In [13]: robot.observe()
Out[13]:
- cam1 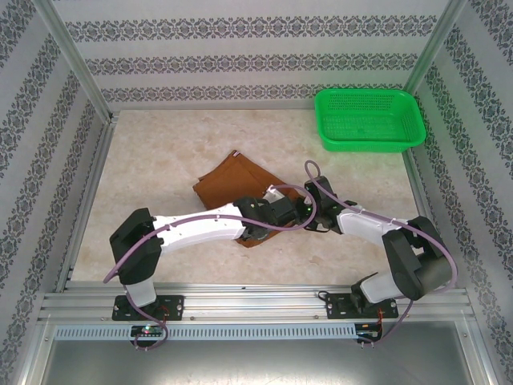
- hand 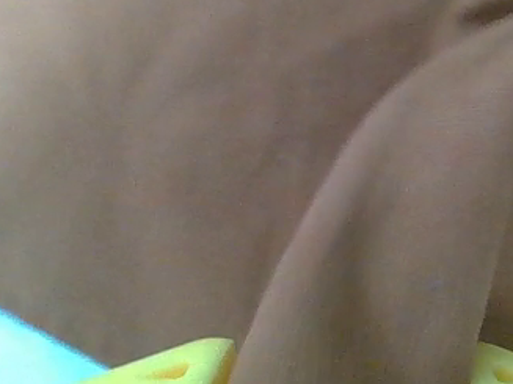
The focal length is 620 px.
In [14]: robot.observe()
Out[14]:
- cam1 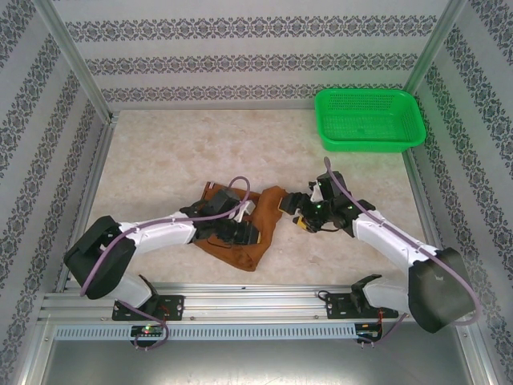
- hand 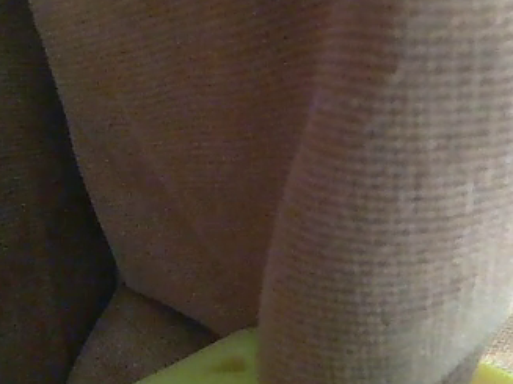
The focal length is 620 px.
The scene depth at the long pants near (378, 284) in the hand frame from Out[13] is 9 cm.
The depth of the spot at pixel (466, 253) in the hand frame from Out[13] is 9 cm.
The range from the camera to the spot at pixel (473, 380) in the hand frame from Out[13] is 8 cm.
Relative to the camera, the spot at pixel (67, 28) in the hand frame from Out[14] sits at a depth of 9 cm.
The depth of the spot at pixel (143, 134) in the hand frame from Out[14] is 9 cm.
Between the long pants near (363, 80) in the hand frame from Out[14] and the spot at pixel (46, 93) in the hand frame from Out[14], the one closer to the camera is the long pants near (363, 80) in the hand frame from Out[14].
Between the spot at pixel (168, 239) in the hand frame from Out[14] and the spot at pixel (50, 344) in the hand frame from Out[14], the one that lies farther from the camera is the spot at pixel (50, 344) in the hand frame from Out[14].
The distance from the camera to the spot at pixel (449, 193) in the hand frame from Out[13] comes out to 9 cm.
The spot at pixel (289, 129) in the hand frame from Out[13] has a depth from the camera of 20 cm.
